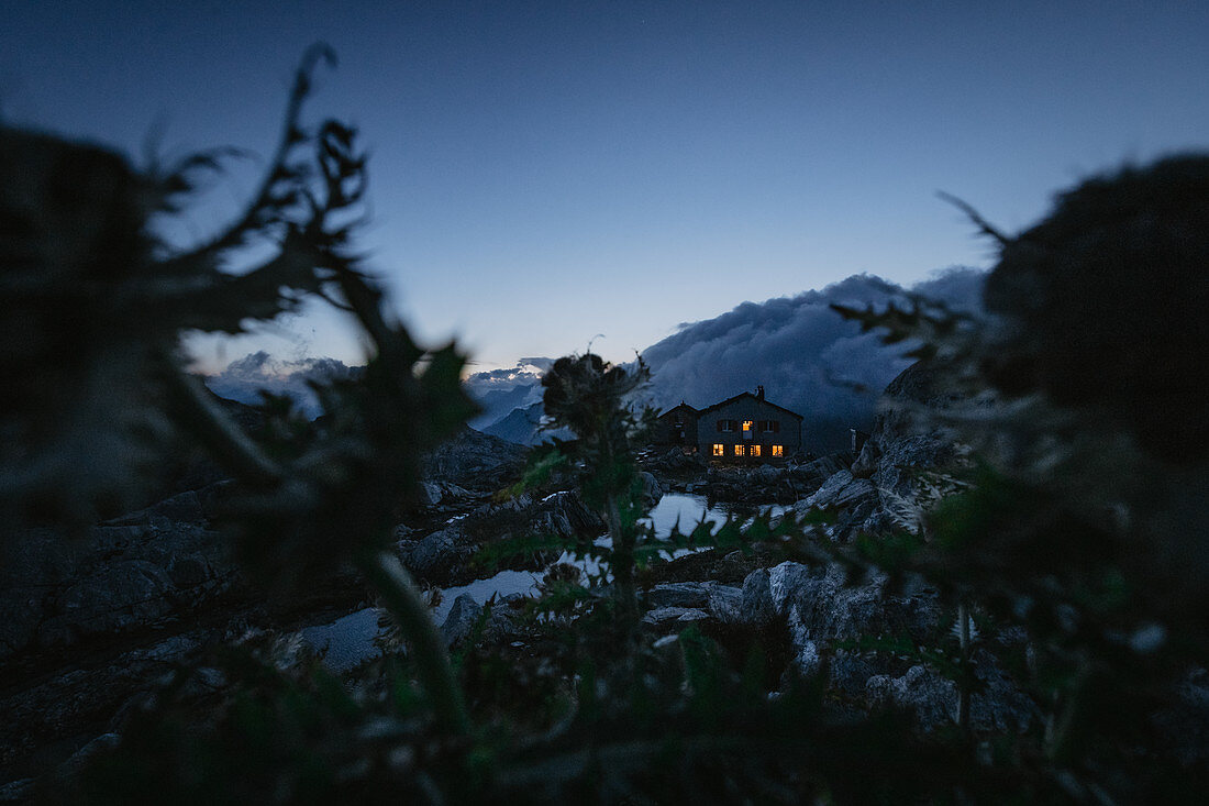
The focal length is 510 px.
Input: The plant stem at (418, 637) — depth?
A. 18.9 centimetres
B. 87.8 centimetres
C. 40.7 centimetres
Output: A. 18.9 centimetres
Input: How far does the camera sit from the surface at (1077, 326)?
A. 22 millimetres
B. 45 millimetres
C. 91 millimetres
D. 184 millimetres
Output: D. 184 millimetres
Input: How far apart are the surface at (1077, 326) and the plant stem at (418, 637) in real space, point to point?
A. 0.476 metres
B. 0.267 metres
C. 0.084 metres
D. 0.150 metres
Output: B. 0.267 metres
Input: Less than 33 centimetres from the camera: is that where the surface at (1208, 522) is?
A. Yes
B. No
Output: A. Yes
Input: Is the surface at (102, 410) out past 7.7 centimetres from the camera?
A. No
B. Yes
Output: B. Yes
